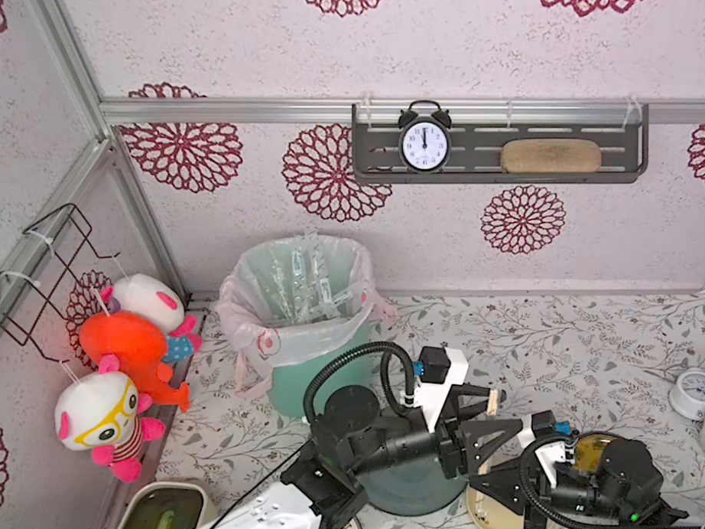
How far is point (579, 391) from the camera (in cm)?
108.4
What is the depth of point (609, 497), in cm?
67.8
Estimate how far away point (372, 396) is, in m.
0.59
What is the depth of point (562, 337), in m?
1.17
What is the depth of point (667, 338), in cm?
116.6
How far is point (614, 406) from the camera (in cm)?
105.9
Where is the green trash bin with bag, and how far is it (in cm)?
(288, 296), 94.4 cm
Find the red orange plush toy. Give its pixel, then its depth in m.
(152, 373), 0.982 m
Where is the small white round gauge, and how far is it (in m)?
(694, 391), 1.031 m
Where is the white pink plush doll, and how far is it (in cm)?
(182, 331), 103.0 cm
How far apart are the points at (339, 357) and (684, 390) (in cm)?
75.2
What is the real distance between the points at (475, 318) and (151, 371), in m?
0.63
